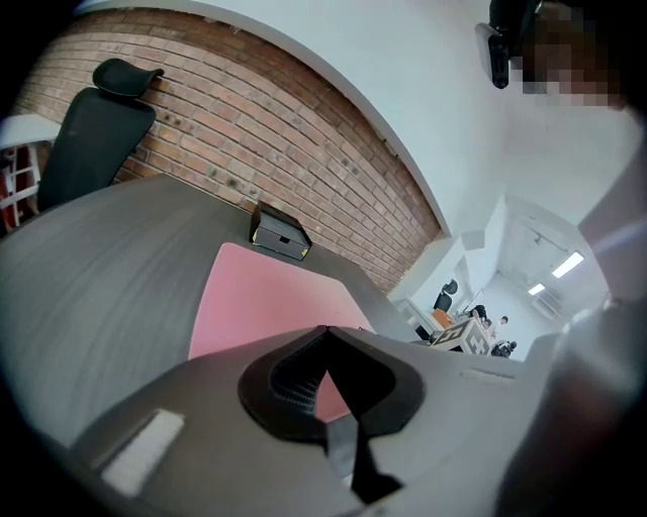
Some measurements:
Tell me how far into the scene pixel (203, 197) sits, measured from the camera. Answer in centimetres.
Roughly 47.8 cm from the viewpoint.
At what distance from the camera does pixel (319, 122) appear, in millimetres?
Approximately 544 mm.
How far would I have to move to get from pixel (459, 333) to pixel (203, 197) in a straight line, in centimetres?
My estimate is 80.0 cm.
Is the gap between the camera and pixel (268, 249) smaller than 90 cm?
Yes
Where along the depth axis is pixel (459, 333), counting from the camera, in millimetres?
Approximately 155 mm.
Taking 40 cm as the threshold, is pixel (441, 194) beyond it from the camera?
Yes
